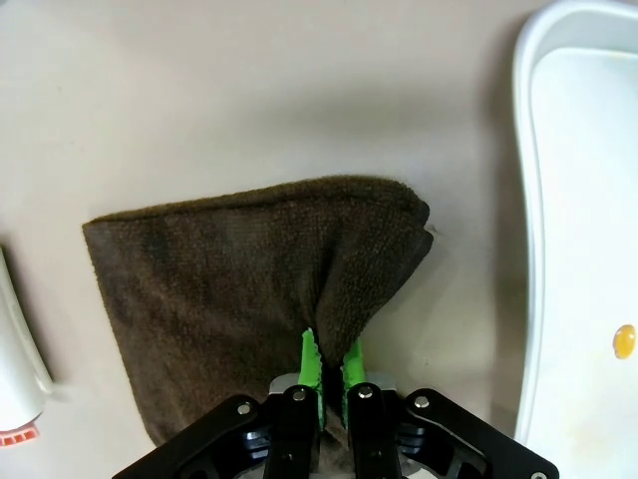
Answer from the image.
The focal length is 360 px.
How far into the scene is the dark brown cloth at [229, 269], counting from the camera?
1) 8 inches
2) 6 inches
2) 6 inches

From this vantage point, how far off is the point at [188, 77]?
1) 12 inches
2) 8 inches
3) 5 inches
3) 5 inches

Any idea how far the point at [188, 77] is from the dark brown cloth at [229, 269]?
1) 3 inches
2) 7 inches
1) 3 inches

